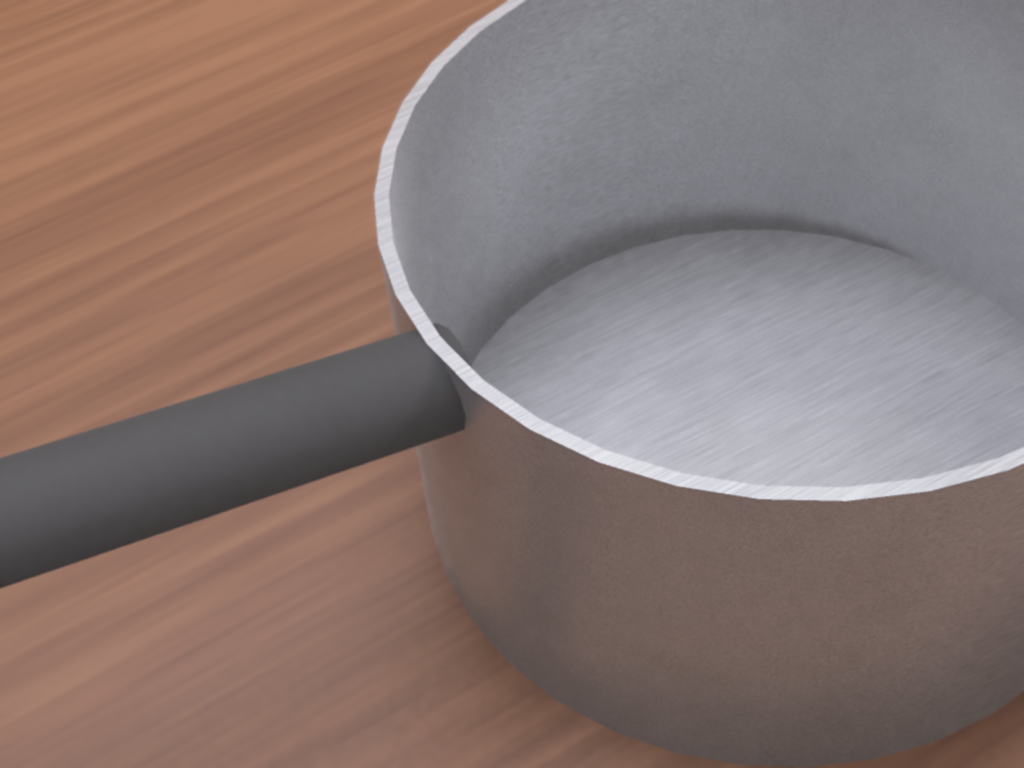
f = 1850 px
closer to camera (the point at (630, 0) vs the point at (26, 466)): point at (26, 466)
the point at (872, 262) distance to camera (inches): 19.2
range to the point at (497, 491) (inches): 14.3
